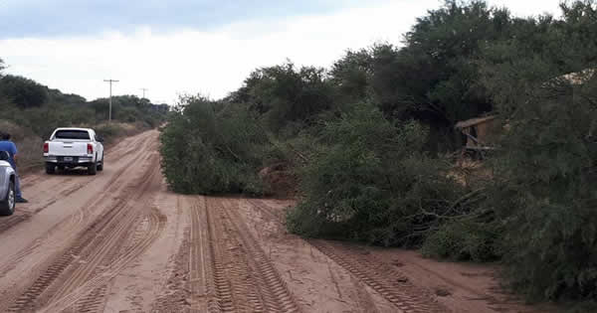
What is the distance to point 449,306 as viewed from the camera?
7.53 metres

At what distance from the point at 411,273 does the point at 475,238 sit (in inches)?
51.9

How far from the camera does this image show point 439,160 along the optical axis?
12.5m

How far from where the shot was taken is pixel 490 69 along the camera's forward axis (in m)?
8.14

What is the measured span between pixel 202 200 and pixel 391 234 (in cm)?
897

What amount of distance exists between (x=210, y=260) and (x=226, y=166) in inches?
464

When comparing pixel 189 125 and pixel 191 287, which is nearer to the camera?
pixel 191 287

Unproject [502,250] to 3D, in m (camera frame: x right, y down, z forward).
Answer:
(2.72, 1.26, 8.45)

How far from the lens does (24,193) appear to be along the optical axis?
1894cm

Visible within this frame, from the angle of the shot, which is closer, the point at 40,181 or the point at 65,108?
the point at 40,181

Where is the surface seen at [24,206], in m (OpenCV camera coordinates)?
(-6.89, 1.25, 15.95)

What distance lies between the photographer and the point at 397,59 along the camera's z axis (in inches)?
1294

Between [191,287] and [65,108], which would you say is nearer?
[191,287]

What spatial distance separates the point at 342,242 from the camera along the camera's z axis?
480 inches

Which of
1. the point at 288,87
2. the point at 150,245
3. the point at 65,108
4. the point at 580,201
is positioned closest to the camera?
the point at 580,201

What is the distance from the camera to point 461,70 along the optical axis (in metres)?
31.2

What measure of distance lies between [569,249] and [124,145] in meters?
48.7

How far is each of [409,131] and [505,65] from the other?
5125mm

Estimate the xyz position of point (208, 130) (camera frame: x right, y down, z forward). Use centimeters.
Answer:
(-318, -91, 2244)

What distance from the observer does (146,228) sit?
13.1 meters

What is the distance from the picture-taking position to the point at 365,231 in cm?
1201

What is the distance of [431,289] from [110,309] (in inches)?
161

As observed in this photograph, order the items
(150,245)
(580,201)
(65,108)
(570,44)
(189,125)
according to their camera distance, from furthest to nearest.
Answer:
1. (65,108)
2. (189,125)
3. (150,245)
4. (570,44)
5. (580,201)
